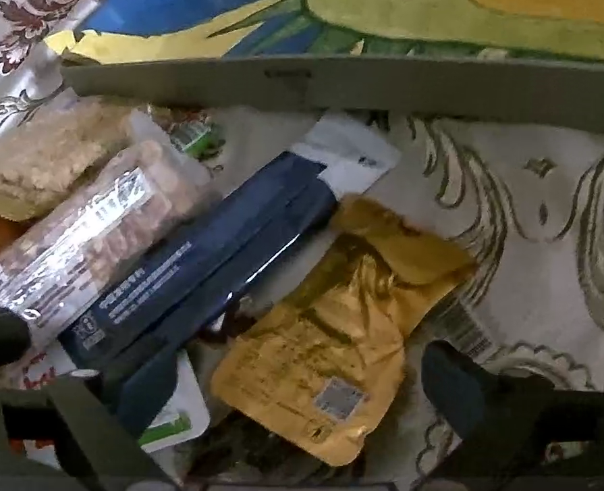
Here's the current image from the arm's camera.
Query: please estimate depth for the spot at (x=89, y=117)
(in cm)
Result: 26.1 centimeters
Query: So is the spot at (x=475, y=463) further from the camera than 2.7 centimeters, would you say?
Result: yes
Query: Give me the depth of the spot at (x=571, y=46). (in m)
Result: 0.207 meters
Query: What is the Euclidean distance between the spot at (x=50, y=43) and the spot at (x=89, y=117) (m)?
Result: 0.067 meters
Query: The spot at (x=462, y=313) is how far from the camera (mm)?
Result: 175 millimeters
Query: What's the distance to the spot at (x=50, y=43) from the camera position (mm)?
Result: 270 millimeters
